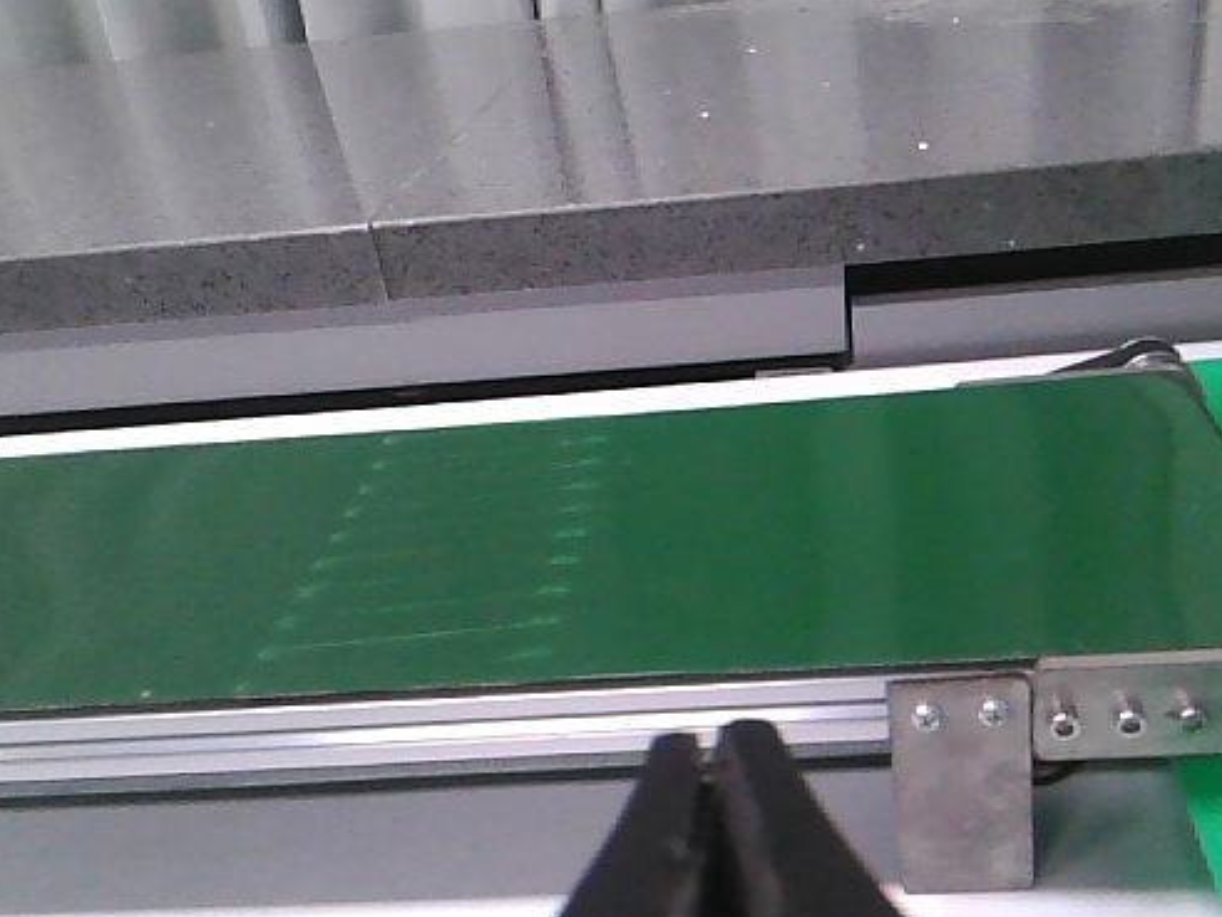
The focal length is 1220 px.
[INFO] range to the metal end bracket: 12in
